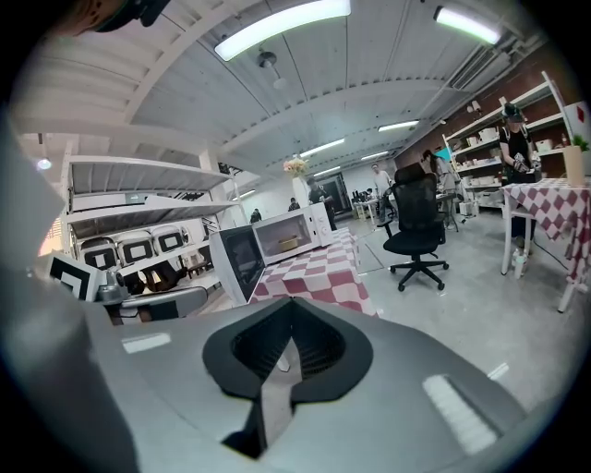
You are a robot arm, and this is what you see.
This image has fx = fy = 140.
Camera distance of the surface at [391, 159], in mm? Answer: 4423
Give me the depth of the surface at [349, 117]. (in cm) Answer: 265.4
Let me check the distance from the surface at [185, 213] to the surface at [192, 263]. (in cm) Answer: 308.0
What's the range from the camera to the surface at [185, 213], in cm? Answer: 142.9
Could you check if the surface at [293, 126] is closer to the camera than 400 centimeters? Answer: yes
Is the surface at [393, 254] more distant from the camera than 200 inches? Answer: no
